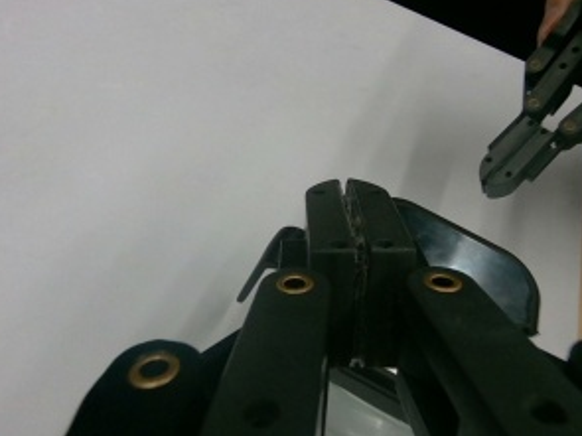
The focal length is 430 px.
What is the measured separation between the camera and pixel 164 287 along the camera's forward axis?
0.22 meters

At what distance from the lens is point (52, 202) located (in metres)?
0.24

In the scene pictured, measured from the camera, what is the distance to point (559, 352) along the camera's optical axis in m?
0.24

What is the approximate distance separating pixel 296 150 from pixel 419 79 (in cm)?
15.3

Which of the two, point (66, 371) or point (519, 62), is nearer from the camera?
point (66, 371)

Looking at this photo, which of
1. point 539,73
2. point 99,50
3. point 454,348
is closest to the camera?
point 454,348

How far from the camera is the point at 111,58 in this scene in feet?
1.03

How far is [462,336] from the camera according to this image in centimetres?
6.1

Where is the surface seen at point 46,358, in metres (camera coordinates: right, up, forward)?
(-0.108, -0.062, 0.193)

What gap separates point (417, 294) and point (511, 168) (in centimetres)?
17.0

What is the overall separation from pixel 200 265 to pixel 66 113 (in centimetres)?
13.6

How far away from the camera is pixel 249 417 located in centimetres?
5.1

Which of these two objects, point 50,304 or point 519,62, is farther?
point 519,62

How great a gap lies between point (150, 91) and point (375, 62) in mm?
193

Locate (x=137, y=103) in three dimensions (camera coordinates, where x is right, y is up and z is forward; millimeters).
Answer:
(-102, 76, 292)

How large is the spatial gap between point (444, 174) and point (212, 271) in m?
0.18

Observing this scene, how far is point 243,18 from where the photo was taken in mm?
374

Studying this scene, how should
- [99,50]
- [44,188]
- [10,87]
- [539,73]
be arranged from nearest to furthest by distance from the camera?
[539,73] → [44,188] → [10,87] → [99,50]

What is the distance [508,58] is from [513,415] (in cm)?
46.7

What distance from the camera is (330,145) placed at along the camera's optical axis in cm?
30.5

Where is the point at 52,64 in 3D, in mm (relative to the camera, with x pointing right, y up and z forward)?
(-161, 104, 299)

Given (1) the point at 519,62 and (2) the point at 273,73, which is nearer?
(2) the point at 273,73

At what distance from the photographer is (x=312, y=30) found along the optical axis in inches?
15.15
